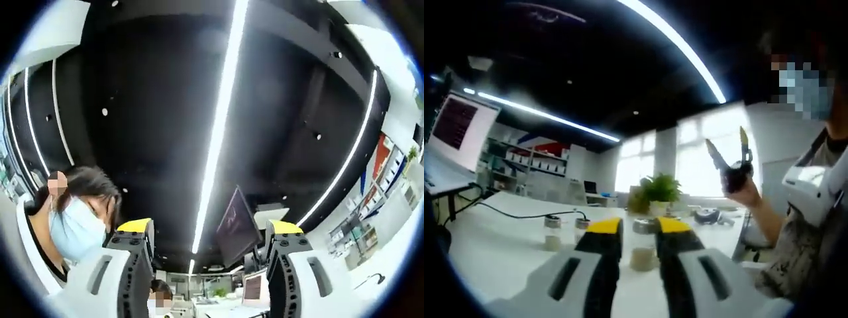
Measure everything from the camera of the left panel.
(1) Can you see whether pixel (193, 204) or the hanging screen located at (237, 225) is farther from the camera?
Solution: pixel (193, 204)
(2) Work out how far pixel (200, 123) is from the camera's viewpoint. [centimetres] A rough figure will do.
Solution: 167 cm
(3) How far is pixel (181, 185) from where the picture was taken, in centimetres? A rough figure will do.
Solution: 222 cm
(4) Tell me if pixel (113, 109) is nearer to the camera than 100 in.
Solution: yes
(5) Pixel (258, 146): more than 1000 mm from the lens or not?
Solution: yes
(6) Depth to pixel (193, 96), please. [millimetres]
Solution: 1474 mm
